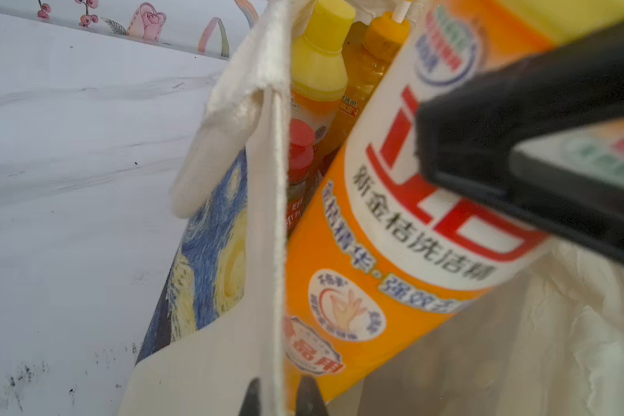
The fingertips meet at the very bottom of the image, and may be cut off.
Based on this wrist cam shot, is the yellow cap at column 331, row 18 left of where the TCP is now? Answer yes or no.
No

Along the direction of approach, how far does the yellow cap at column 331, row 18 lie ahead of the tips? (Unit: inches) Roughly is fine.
8

